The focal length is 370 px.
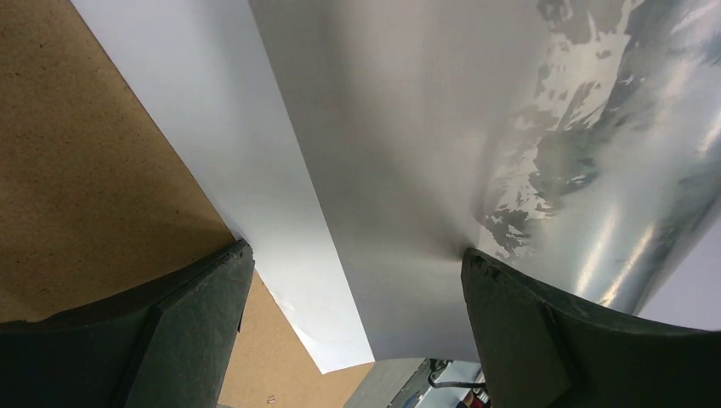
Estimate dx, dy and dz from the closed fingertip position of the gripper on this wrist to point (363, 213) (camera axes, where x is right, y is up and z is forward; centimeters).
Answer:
(0.4, 1.5, 0.5)

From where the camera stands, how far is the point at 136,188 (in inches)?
4.19

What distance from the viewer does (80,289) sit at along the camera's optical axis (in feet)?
0.352

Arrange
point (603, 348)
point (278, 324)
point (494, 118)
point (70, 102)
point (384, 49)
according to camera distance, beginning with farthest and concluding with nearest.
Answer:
point (278, 324), point (494, 118), point (384, 49), point (70, 102), point (603, 348)

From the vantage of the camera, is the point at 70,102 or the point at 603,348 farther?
the point at 70,102

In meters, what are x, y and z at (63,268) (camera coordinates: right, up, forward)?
(-0.083, -0.018, 0.101)

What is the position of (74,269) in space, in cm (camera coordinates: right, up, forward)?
(-8.2, -1.9, 10.4)

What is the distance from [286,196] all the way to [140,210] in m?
0.049

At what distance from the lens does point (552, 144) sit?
0.148m

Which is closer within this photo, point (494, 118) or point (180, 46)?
point (180, 46)

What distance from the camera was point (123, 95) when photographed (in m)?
0.093

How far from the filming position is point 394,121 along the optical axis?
0.130 meters

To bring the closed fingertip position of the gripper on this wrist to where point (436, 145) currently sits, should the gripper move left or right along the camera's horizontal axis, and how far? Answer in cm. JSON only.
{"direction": "right", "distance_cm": 3.2}

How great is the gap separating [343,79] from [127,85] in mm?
60

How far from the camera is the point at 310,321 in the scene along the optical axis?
0.201 metres

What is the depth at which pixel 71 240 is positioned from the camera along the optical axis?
100 millimetres

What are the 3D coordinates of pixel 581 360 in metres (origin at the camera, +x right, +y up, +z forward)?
(0.041, -0.029, 0.067)

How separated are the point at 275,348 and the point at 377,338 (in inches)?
2.52

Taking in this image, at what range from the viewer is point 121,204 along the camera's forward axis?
0.345 ft

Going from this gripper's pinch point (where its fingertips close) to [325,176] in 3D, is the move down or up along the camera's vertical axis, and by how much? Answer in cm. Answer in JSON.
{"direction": "up", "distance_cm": 2.9}

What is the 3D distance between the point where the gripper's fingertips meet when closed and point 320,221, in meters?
0.018

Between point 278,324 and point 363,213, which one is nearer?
point 363,213

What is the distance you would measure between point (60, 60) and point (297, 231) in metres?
0.094

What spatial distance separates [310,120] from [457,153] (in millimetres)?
59

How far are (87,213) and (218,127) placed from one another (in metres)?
0.043

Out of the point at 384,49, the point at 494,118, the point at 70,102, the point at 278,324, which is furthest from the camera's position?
the point at 278,324

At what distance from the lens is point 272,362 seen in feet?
0.657
